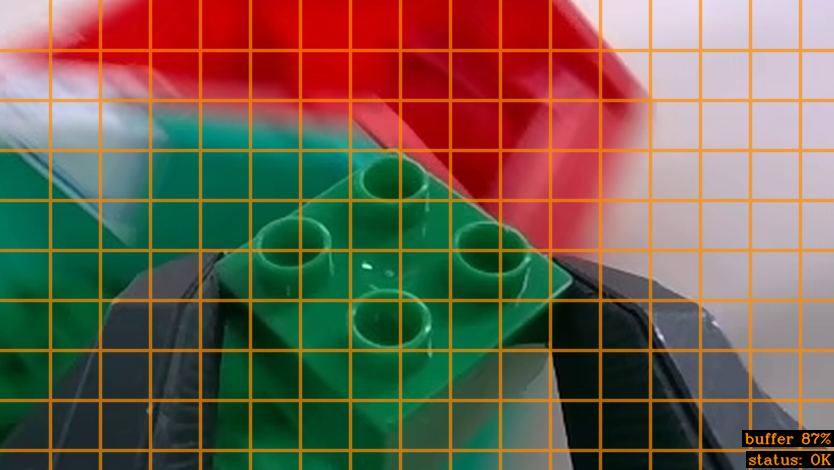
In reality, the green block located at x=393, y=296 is 3.5 centimeters wide.
